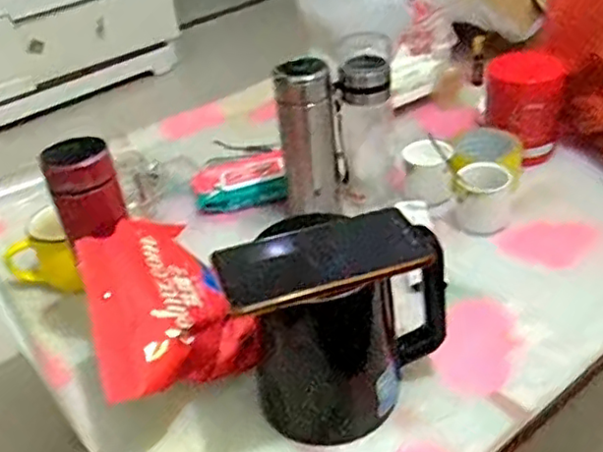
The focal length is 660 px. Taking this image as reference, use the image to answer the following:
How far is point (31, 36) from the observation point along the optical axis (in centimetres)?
227.0

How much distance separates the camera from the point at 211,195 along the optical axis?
3.039 feet

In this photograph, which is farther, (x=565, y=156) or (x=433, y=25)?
(x=433, y=25)

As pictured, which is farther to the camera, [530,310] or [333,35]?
[333,35]

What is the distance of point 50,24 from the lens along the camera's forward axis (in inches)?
90.22

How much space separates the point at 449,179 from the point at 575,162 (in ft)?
0.734

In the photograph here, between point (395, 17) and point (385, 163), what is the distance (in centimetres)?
36.6

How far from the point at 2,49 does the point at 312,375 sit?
2.008 m

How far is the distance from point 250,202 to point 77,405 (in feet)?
1.234

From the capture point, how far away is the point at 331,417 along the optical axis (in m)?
0.605

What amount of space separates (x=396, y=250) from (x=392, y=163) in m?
0.372

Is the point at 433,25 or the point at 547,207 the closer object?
the point at 547,207

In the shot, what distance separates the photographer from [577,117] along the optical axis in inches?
34.73

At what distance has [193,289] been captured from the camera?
618 mm

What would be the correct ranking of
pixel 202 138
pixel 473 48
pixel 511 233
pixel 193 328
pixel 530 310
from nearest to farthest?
1. pixel 193 328
2. pixel 530 310
3. pixel 511 233
4. pixel 202 138
5. pixel 473 48

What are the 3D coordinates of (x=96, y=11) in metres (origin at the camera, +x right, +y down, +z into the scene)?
(-0.738, -0.776, 2.397)

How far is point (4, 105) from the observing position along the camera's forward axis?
2218 millimetres

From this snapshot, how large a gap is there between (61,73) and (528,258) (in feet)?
6.744

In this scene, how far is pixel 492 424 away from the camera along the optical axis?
22.92 inches

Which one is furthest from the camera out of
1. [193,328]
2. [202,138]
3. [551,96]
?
[202,138]

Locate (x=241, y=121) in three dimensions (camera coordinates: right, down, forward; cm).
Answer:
(-11.5, -20.1, 126.5)

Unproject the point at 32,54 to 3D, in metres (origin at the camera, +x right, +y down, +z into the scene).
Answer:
(-0.911, -0.583, 2.262)

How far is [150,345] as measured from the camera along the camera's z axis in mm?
561
